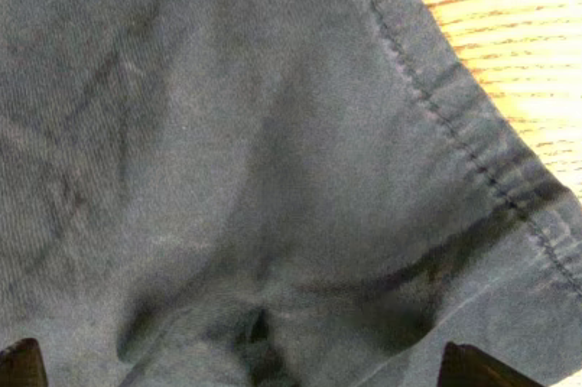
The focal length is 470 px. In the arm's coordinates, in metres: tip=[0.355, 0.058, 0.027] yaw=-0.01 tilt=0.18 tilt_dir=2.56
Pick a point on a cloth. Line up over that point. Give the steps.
Cloth: at (162, 156)
Spot straight below the gripper: (268, 295)
Gap right in the image ~ -0.024 m
Gap up in the image ~ 0.037 m
Image right, in the arm's axes = (cos(yaw), sin(yaw)) = (cos(-0.01), sin(-0.01)) = (1.000, -0.010)
Image up, in the arm's axes = (-sin(yaw), cos(yaw)) = (0.010, 1.000)
Move = gap right * image right + gap up * image up = -0.024 * (1.000, -0.010) + 0.037 * (0.010, 1.000) = (-0.024, 0.037) m
New position = tip + move = (0.355, 0.058) + (-0.024, 0.037) = (0.331, 0.095) m
Length of the move = sqrt((-0.024)**2 + 0.037**2) = 0.044 m
Lined up already (within 0.02 m)? 0.044 >= 0.02, so no
